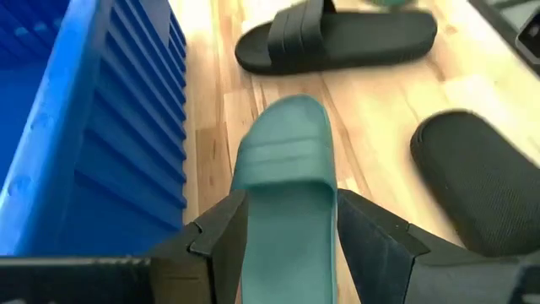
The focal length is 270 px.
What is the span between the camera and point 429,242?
65mm

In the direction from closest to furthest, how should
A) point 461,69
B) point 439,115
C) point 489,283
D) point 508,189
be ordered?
point 489,283
point 508,189
point 439,115
point 461,69

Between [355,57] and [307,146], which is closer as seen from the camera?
[307,146]

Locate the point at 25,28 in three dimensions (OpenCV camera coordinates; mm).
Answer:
(-398, -204, 437)

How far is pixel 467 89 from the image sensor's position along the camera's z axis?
311 mm

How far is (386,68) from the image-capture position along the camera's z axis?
34.8cm

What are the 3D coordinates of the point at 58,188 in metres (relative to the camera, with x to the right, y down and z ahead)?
(-0.091, 0.015, 0.116)

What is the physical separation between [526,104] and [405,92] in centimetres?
11.9

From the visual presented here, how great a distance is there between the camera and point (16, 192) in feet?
0.354

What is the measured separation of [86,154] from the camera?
0.168 metres

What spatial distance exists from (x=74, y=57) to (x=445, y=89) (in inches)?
13.96

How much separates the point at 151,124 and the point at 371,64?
10.83 inches

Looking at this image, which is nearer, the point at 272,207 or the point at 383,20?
the point at 272,207

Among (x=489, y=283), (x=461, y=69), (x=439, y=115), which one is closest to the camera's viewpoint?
(x=489, y=283)

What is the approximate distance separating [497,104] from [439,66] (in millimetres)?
78

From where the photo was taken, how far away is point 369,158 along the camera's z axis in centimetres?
29.6

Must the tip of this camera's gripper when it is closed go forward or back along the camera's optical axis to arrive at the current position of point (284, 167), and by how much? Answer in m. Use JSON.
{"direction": "forward", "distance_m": 0.136}

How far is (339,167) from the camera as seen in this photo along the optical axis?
298mm

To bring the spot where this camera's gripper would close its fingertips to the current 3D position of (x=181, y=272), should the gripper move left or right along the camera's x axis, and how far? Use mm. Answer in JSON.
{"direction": "left", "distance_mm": 24}

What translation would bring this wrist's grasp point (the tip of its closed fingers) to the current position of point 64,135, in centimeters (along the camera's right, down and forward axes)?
(-10.6, -2.8, 1.6)

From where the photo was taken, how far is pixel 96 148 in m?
0.181

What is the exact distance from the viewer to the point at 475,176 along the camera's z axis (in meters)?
0.238

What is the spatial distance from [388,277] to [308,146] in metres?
0.191

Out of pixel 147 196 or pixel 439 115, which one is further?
pixel 439 115

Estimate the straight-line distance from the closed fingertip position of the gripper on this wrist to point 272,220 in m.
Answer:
0.160

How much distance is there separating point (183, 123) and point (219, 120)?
54 millimetres

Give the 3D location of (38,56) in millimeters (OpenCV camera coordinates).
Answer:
(-412, -173, 476)
